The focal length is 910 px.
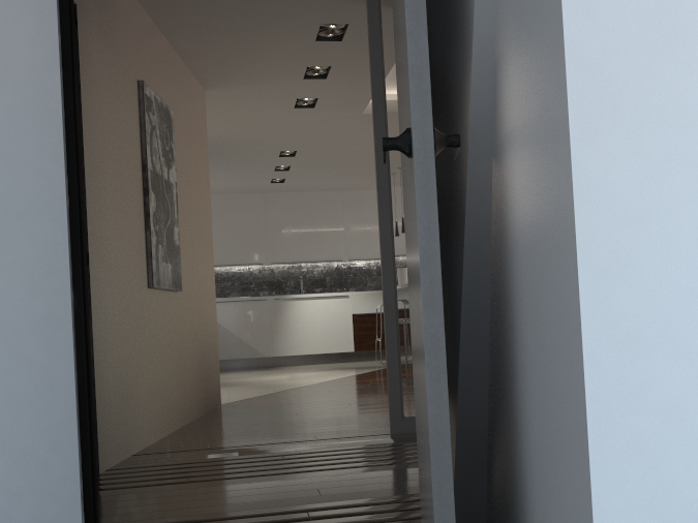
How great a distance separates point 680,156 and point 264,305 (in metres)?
11.8

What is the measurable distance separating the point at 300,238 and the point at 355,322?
148cm

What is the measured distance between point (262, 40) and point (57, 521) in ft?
14.1

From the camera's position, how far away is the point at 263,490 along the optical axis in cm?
340

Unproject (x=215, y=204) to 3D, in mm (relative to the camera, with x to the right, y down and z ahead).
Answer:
(-1884, -810, 13146)

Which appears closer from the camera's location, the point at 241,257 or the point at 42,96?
the point at 42,96

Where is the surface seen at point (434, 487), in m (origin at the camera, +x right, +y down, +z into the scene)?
(0.16, 0.42, 1.69)

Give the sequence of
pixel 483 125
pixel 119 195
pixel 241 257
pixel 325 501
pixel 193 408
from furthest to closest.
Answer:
pixel 241 257
pixel 193 408
pixel 119 195
pixel 325 501
pixel 483 125

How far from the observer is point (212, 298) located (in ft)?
23.4

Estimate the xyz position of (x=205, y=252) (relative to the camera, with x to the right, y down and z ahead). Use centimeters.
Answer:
(-108, -6, 696)

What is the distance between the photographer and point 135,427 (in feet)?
15.5

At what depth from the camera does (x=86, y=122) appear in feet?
13.9

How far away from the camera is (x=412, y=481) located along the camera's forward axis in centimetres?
338

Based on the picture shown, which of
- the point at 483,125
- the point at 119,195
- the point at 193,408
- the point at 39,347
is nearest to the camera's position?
the point at 483,125

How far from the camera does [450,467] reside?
1.69m

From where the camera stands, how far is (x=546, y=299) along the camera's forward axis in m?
1.36

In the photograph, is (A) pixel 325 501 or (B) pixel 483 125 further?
(A) pixel 325 501

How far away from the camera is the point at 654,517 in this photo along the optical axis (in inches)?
43.0

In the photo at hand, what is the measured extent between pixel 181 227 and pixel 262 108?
2238 millimetres

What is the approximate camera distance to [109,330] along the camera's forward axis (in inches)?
172

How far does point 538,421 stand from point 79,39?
3346 mm

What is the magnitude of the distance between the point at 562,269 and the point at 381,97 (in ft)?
12.4

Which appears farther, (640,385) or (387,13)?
(387,13)
